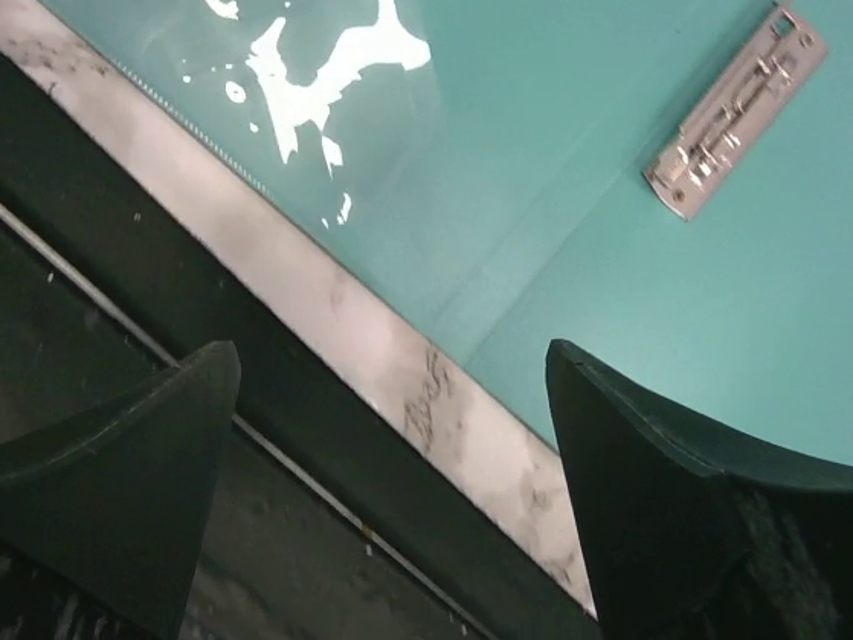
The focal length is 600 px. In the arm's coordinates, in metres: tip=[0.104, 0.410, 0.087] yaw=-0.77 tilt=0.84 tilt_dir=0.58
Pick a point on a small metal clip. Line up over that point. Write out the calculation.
Small metal clip: at (733, 110)
Where the gripper would land: (350, 320)
Error right in the image ≈ 0.157 m
Error up in the image ≈ 0.080 m
Image right, in the arm's axes = (cos(yaw), sin(yaw)) = (cos(-0.77), sin(-0.77)) = (0.718, -0.696)
Image up, in the arm's axes = (-sin(yaw), cos(yaw)) = (0.696, 0.718)
Move = error right × image right + error up × image up = 0.157 × (0.718, -0.696) + 0.080 × (0.696, 0.718) = (0.168, -0.052) m
Goal = tip + move = (0.104, 0.410) + (0.168, -0.052) = (0.272, 0.358) m
Length of the move = √(0.168² + (-0.052)²) = 0.176 m
Lined up already (within 0.02 m)? 0.176 ≥ 0.02, so no
